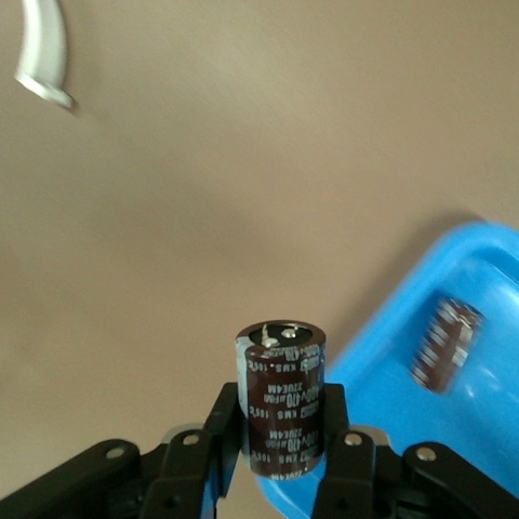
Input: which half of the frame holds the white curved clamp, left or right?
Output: Left
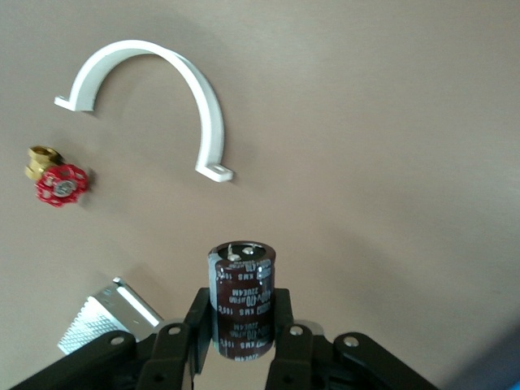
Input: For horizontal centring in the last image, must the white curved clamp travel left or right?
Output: Right
